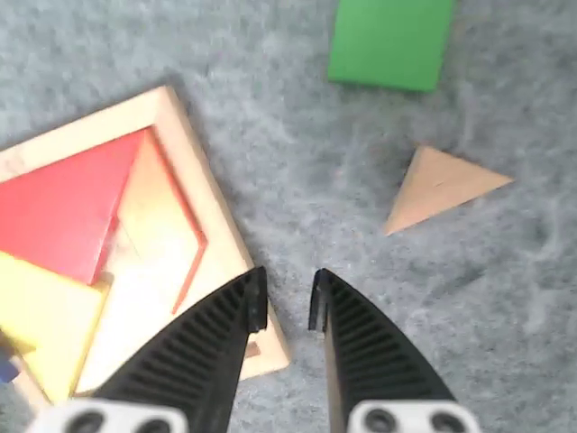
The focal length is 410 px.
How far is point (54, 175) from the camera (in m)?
0.155
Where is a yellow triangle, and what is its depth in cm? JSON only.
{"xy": [50, 311], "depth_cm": 17.4}
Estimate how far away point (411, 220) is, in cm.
15.8
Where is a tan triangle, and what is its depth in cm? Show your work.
Pixel: (442, 180)
Endpoints: (422, 145), (450, 208)
Apparent size = √((450 - 422)² + (208 - 145)²) = 69 px
True size ≈ 2.7 cm
Distance = focal length · true size / apparent size = 410 · 2.7 / 69 = 16.0 cm
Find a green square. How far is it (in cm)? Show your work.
Pixel: (388, 41)
Endpoints: (334, 33), (443, 46)
Apparent size = √((443 - 334)² + (46 - 33)²) = 110 px
True size ≈ 3.5 cm
Distance = focal length · true size / apparent size = 410 · 3.5 / 110 = 13.0 cm
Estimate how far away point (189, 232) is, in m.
0.160
